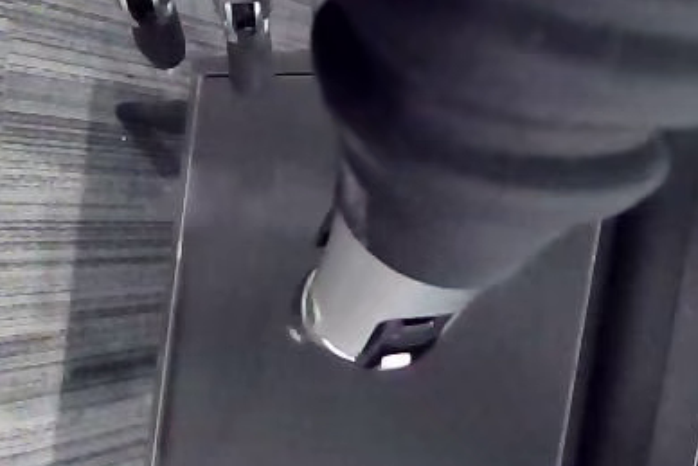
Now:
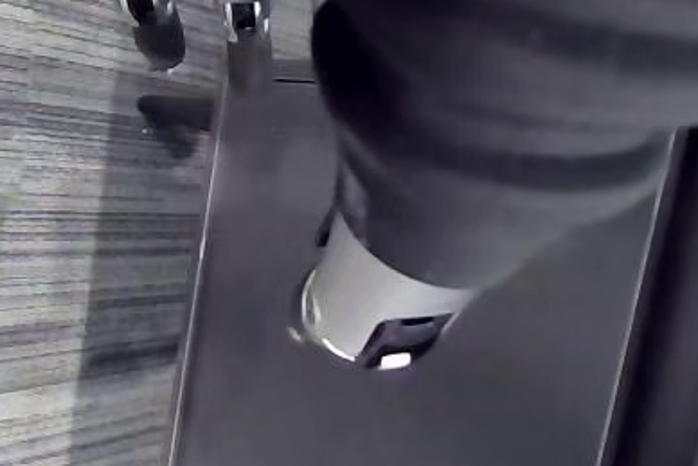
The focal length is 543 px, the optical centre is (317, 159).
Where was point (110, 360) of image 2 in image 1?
[93, 372]
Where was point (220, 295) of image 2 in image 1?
[198, 294]
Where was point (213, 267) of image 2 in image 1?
[191, 273]
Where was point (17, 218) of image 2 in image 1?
out of view
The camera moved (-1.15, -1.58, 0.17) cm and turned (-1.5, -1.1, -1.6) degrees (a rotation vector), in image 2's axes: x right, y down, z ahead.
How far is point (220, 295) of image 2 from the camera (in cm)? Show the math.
Same point in image 1: (198, 294)
Lens distortion: small
Corrected for the turn = (198, 294) rotated by (1.5, 1.1, 1.6) degrees = (206, 275)
Shift in y = 275 − 295 = -20 px
Pixels from centre = 275 − 159 = 116 px
Depth = (focal length × move down − pixels from centre × move ahead) / shift = (543 × (-1.58) − 116 × 0.17) / (-20) = (-857.94 − 19.72) / (-20) = -877.66 / (-20) = 43.9 cm
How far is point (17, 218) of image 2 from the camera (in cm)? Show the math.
Same point in image 1: out of view, so can't triangulate
Depth ≈ 58.6 cm
